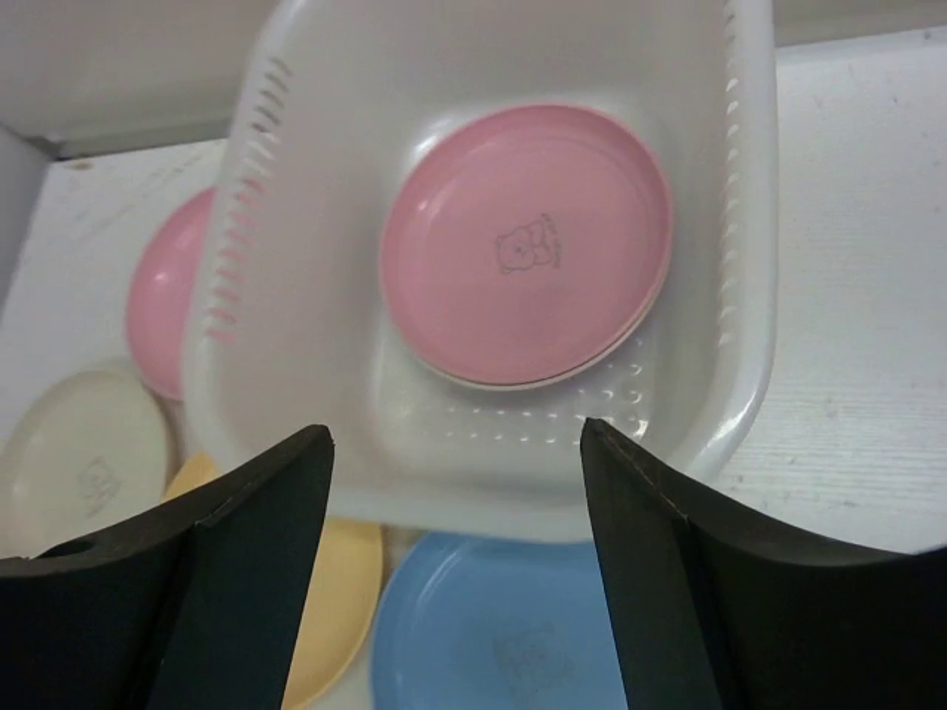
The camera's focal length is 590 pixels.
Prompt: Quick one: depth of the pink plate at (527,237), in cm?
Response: ~40.5 cm.

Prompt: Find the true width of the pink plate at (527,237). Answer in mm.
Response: ~195 mm.

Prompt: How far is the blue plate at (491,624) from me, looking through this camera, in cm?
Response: ~36.5 cm.

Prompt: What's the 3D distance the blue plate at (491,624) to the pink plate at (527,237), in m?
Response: ~0.255 m.

